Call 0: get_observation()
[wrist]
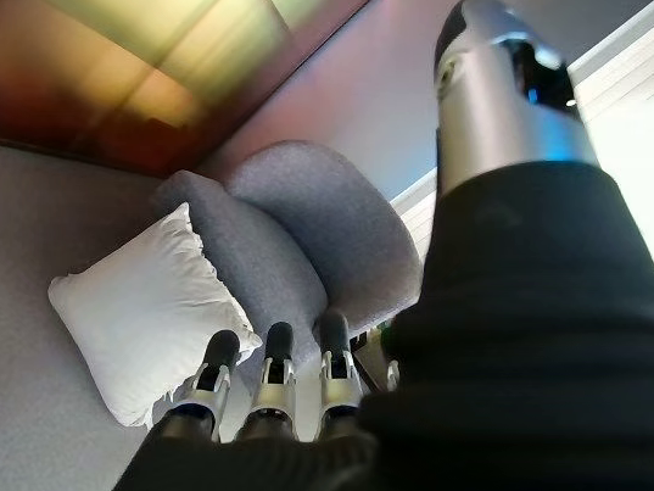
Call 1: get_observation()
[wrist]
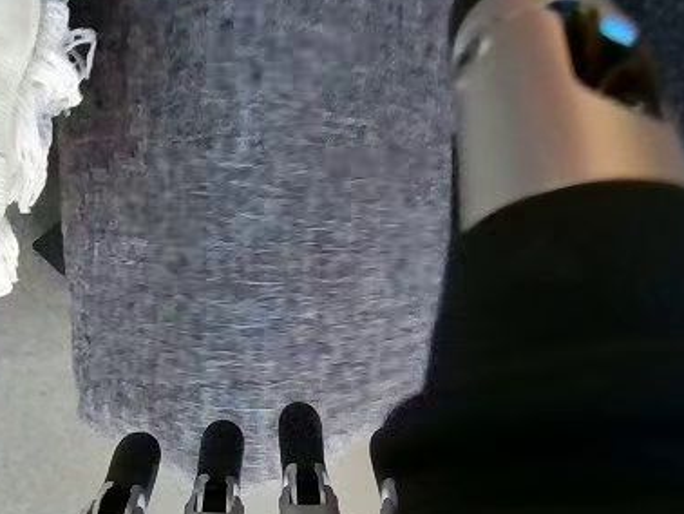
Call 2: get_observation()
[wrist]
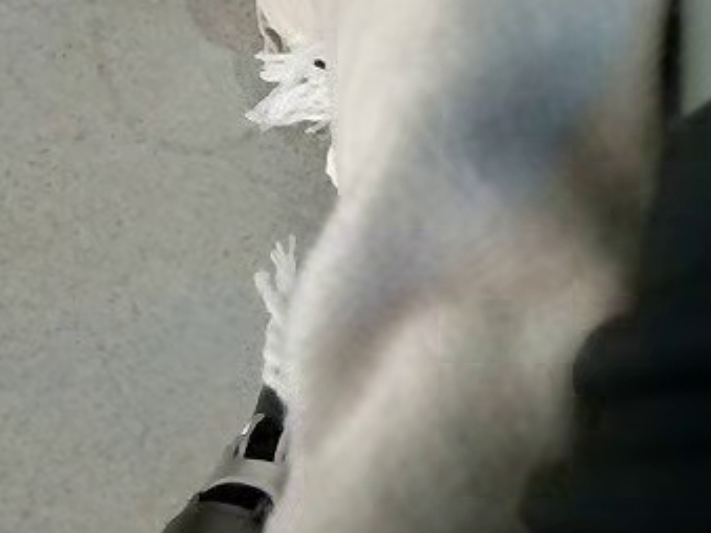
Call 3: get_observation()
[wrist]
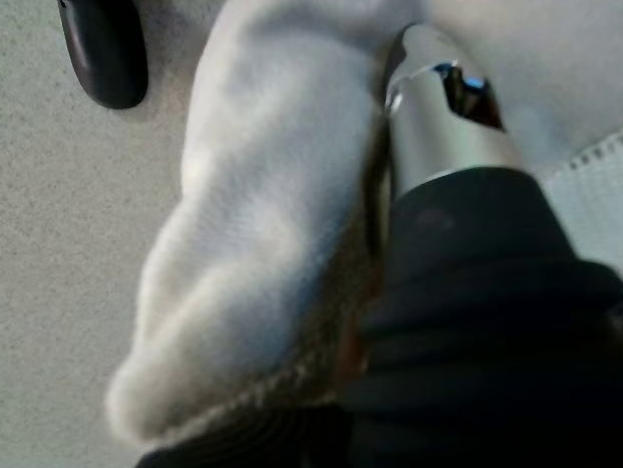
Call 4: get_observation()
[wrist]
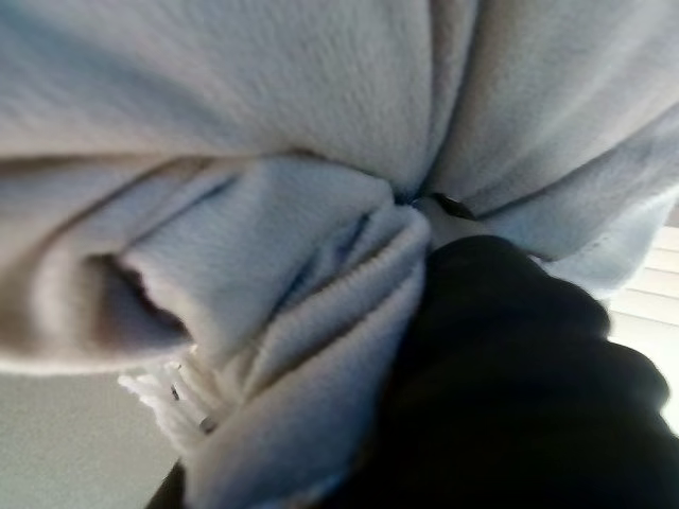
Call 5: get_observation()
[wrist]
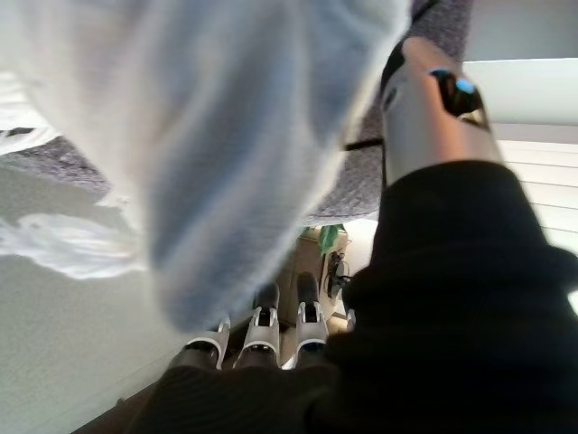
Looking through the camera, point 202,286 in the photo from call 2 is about 42 cm away.
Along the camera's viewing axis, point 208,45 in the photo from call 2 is 37 cm out.
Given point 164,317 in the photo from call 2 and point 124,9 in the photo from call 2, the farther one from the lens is point 164,317 in the photo from call 2.
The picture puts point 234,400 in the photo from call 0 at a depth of 122 cm.
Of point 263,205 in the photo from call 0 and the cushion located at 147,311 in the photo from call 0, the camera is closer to the cushion located at 147,311 in the photo from call 0.
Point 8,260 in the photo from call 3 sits 35 cm from the camera.
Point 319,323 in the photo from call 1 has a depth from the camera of 27 cm.
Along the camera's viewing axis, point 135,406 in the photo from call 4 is 82 cm out.
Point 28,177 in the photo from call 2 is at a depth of 38 cm.
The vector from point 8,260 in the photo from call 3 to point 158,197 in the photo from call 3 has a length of 18 cm.
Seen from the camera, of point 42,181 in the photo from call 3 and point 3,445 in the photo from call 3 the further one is point 3,445 in the photo from call 3.
